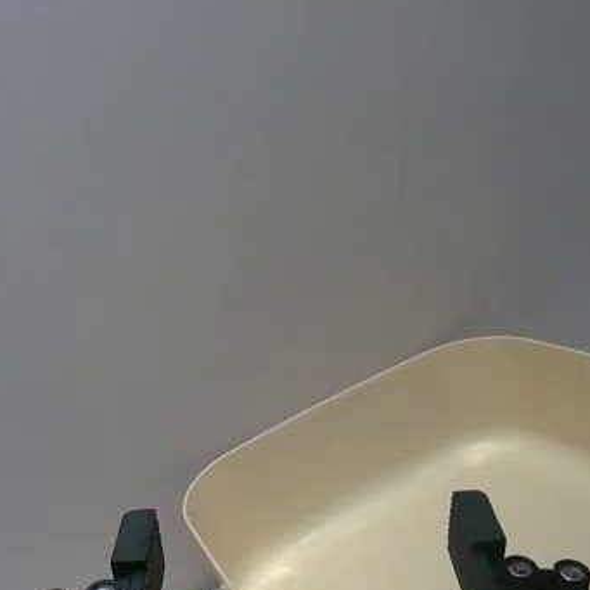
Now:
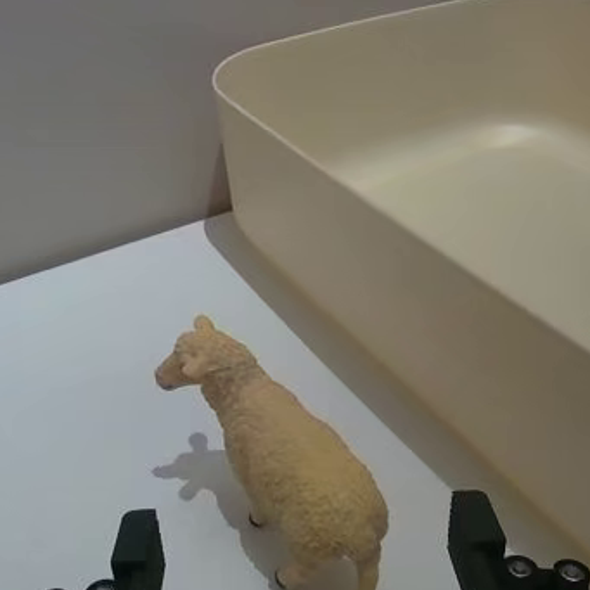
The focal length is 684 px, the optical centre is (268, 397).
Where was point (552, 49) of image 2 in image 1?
[504, 370]
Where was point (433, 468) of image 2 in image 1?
out of view
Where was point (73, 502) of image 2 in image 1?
out of view
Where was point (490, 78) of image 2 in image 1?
[452, 410]
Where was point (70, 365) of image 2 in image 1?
out of view
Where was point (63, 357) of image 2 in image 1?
out of view
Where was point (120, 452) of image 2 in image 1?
out of view
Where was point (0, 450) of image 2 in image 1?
out of view
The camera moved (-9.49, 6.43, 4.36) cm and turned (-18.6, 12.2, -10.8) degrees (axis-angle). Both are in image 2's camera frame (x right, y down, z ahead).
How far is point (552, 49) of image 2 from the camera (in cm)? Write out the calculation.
Same point in image 1: (504, 370)
Lens distortion: small
Corrected for the turn = (504, 370) rotated by (18.6, -12.2, 10.8) degrees = (380, 177)
Shift in x = 380 - 552 = -172 px
Pixels from centre = 380 - 268 = 112 px
Depth = (focal length × move right - pixels from centre × move ahead) / shift = (684 × (-9.49) - 112 × 4.36) / (-172) = (-6491.16 - 488.32) / (-172) = -6979.48 / (-172) = 40.6 cm
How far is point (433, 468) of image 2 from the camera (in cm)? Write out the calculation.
Same point in image 1: out of view, so can't triangulate
Depth ≈ 25.8 cm
